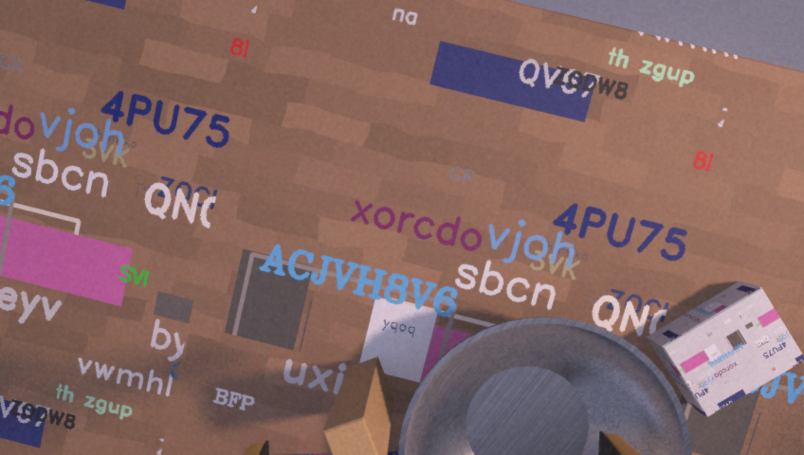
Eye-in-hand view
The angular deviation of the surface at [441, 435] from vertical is 55°.
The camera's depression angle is 85°.
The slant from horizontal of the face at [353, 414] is 90°.
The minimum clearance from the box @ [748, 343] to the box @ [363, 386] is 0.164 m.
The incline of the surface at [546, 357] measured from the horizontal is 31°.
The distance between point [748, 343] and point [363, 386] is 0.224 m.
